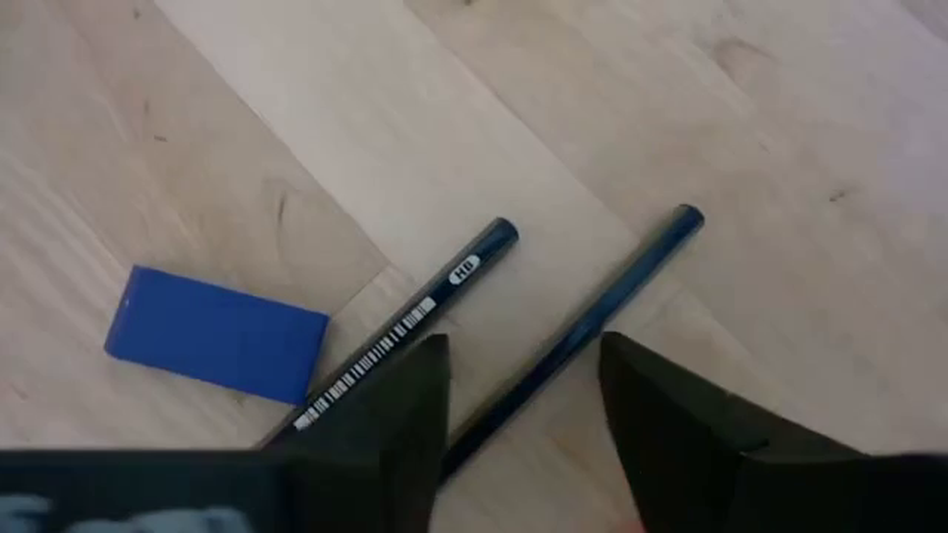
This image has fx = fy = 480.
The lateral offset of the blue eraser at x=225, y=338 from the gripper fingertips is 62 mm to the left.
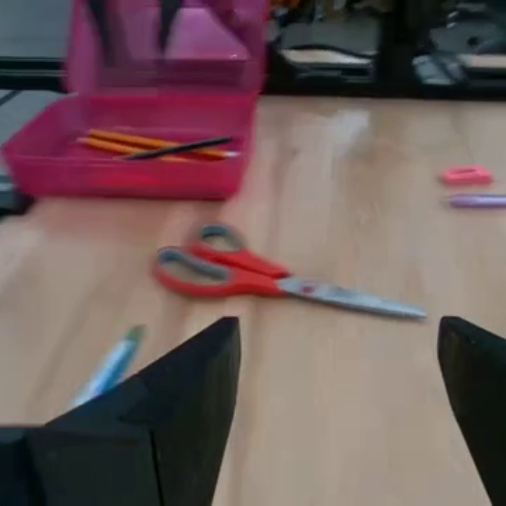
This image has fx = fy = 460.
The lateral offset of the red-handled scissors at x=205, y=269 from the gripper fingertips is 73 mm to the left.
